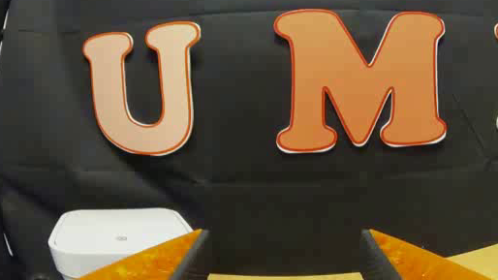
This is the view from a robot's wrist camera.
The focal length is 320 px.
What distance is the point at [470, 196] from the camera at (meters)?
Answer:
0.645 metres
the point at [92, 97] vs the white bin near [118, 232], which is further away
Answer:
The point at [92, 97]
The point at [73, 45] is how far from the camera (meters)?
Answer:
0.718 metres
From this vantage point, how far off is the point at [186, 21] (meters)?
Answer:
0.640 metres
